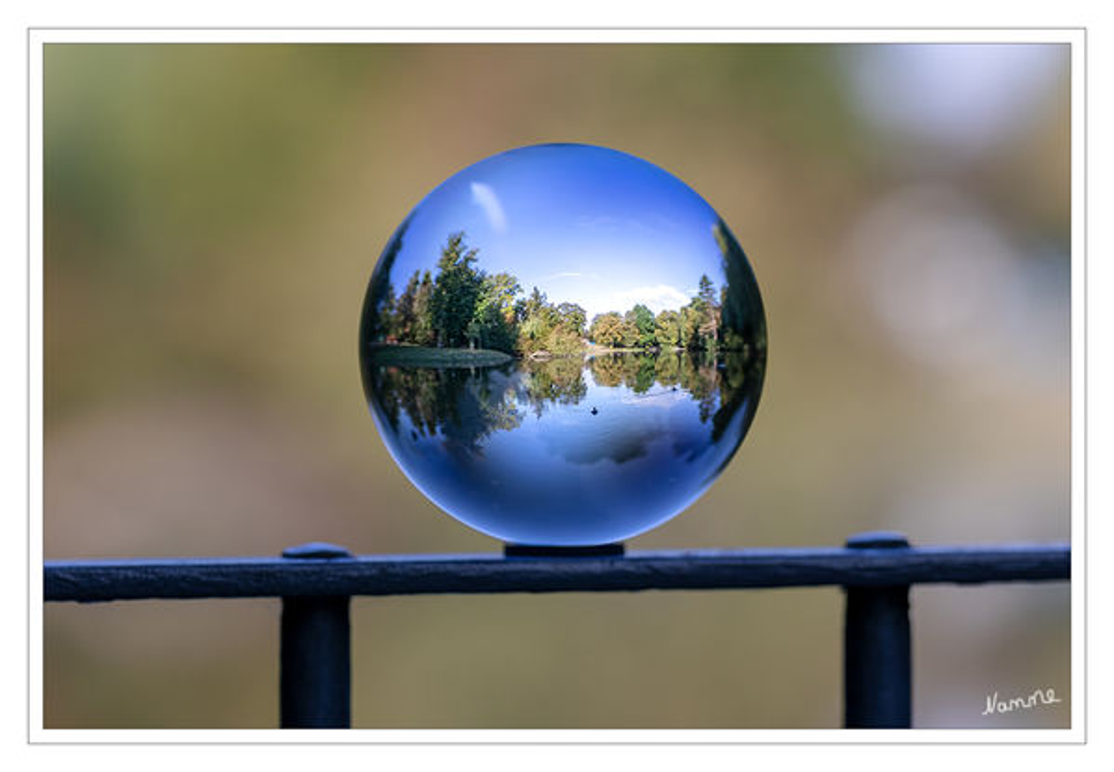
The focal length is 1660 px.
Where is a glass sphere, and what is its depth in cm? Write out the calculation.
Pixel: (564, 346)
Opposite edges: (363, 358), (765, 332)
Size in the image = sqrt((765 - 363)**2 + (358 - 332)**2) = 403 px
Physical size ~ 8.0 cm
Depth = focal length * physical size / size in the image = 1660 * 8.0 / 403 = 33.0 cm
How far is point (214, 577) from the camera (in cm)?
34.1
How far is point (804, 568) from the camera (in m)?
0.352
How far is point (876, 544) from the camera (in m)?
0.363
